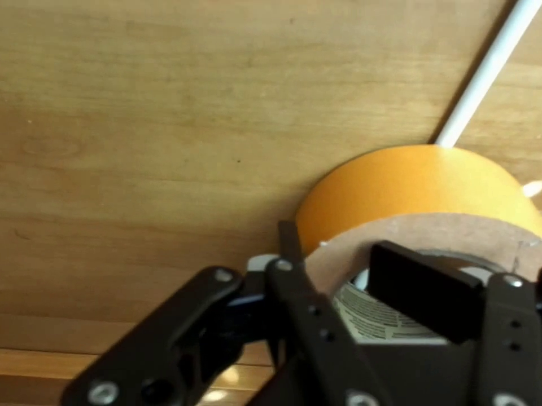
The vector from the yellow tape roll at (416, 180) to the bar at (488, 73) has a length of 2.0 inches.
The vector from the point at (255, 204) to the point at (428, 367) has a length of 5.1 inches.
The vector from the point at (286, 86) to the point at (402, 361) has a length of 4.6 inches.
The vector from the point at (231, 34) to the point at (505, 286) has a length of 4.9 inches.
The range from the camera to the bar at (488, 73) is 6.5 inches.
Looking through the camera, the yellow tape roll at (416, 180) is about 6.4 inches away.
